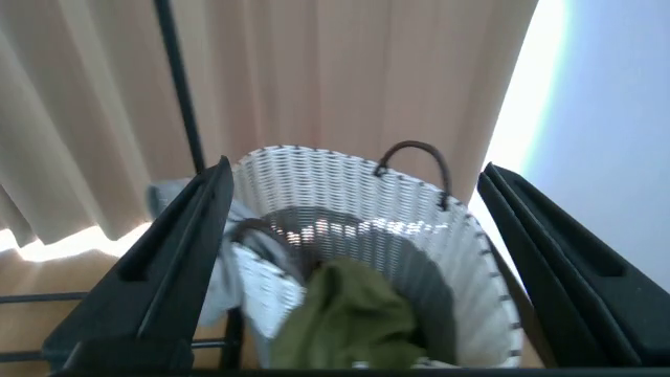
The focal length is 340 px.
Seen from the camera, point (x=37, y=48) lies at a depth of 672 mm.
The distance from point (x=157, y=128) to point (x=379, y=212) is 596 mm.
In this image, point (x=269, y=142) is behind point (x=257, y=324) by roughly 478 mm.
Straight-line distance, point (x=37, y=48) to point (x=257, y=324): 710 mm.
